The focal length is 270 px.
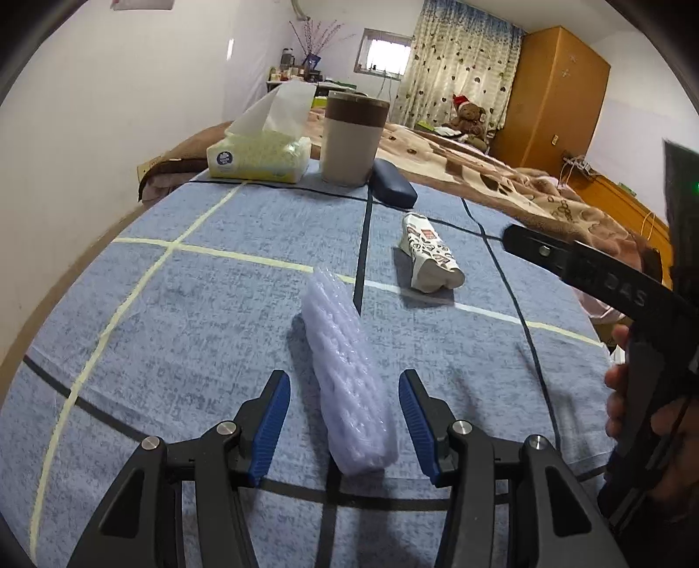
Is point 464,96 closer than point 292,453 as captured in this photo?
No

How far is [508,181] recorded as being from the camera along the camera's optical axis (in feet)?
2.79

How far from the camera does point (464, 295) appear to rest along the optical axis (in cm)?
22.2

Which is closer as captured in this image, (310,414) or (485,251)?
(310,414)

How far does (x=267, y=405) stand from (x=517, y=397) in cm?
16.7

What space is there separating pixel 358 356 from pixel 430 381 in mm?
60

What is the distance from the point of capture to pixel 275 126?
281mm

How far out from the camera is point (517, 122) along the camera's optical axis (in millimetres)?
1494

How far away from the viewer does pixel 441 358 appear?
0.17 m

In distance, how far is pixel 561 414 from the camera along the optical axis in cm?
14.8

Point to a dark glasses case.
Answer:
(393, 186)

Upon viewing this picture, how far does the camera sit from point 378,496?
0.10 m

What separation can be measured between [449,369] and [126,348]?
0.690ft

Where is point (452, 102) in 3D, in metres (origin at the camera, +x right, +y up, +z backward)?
(0.985, 1.907, -1.826)

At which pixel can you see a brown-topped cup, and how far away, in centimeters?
(351,137), 29.6 centimeters

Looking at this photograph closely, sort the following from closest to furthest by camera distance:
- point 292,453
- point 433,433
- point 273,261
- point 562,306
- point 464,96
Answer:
point 433,433, point 292,453, point 273,261, point 562,306, point 464,96

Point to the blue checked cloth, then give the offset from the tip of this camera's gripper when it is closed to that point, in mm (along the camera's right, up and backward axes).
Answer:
(196, 306), offset (-100, 35, -30)

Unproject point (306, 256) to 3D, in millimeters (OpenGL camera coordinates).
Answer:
(-33, 41, -216)

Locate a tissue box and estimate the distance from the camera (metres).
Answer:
[259, 157], 0.294 metres

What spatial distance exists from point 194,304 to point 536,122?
7.485 ft

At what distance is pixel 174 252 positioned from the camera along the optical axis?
192 mm
